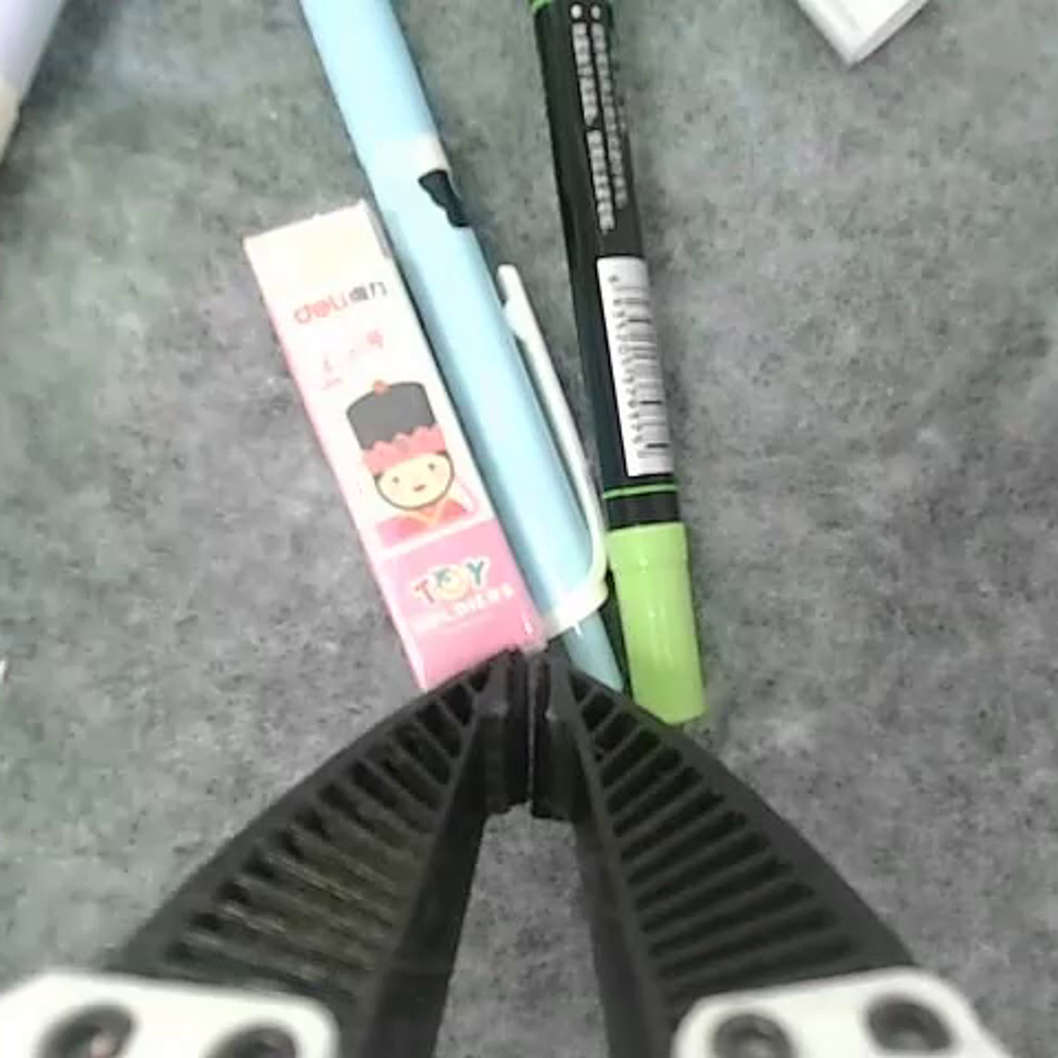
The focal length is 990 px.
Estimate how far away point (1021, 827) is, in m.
0.14
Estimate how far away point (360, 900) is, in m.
0.09
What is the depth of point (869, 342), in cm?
14.3
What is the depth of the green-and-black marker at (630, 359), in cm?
12.5
